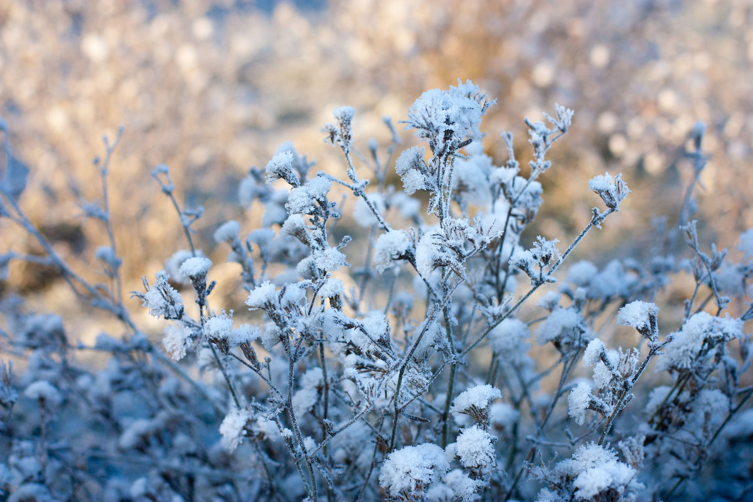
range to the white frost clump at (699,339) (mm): 233
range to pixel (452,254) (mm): 210
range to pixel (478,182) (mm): 286
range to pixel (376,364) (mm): 225
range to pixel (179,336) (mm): 216
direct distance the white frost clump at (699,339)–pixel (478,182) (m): 0.12
